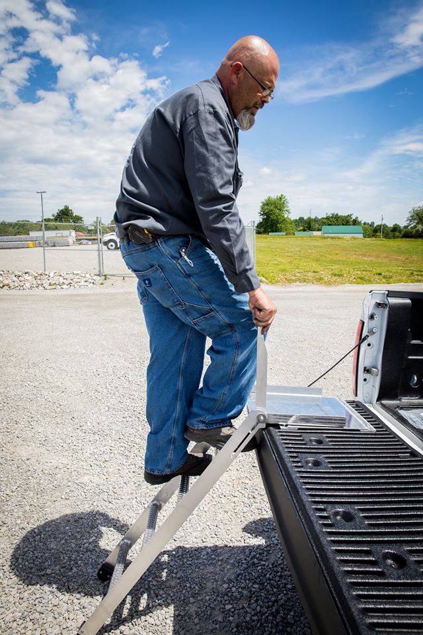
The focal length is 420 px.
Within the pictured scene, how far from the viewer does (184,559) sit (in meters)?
2.27

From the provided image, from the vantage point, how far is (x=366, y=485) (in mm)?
1641

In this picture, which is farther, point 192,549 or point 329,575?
point 192,549

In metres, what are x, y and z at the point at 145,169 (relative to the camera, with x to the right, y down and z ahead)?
(-0.28, -0.64, 1.80)

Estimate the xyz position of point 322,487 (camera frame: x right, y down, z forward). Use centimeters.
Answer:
(42, 64, 158)

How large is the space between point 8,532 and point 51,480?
20.5 inches

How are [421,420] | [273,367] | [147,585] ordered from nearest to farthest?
[147,585], [421,420], [273,367]

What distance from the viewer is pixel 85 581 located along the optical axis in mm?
2100

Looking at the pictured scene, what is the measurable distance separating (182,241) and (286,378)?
3.59 meters

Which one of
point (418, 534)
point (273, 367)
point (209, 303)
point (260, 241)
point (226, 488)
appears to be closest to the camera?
point (418, 534)

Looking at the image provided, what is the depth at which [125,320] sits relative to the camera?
8000 mm

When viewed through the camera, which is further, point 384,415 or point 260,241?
point 260,241

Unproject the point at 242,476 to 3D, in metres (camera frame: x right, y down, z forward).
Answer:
(0.23, 1.15, 3.04)

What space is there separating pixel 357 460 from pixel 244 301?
2.75ft

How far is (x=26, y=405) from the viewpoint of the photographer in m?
4.15

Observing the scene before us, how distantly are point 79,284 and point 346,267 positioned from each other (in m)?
13.2

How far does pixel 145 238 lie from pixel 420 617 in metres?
1.51

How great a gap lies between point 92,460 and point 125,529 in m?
0.85

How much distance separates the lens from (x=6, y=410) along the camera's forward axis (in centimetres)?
404

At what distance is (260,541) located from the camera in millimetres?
2408

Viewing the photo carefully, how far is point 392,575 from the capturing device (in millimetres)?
1188

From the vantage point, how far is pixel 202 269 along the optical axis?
174 cm

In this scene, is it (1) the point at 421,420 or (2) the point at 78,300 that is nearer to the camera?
(1) the point at 421,420
